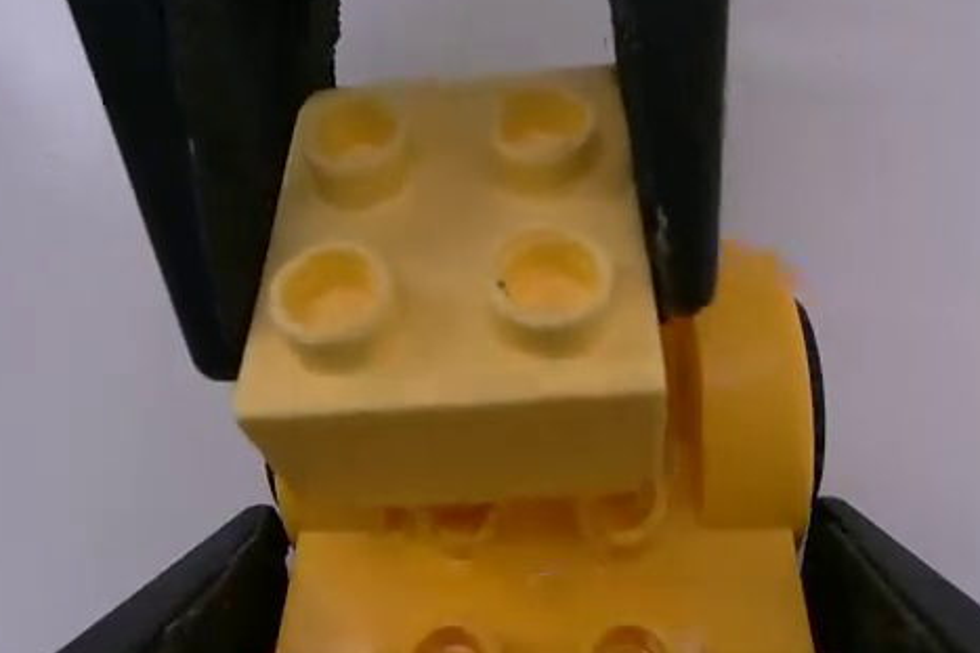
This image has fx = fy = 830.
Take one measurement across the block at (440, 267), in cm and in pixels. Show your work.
Physical size ~ 3.9 cm
Edges: (425, 81), (459, 500)
Apparent size = sqrt((459 - 425)**2 + (500 - 81)**2) = 420 px
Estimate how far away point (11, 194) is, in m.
0.154
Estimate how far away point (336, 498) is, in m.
0.072
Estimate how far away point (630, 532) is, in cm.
7.9
